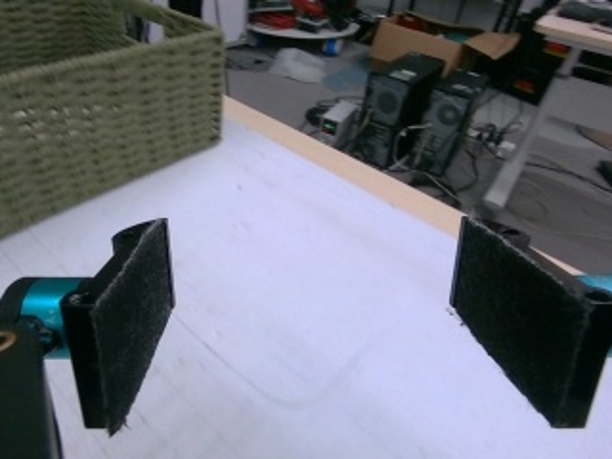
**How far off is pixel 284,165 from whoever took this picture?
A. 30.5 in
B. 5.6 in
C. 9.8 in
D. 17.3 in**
D

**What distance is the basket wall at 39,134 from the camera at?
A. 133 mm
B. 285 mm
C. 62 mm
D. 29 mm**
B

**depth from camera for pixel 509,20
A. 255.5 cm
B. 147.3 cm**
A

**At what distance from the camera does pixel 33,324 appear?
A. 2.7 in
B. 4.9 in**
A

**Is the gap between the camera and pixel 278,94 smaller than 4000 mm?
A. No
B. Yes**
B

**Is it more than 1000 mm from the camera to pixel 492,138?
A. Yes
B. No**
A

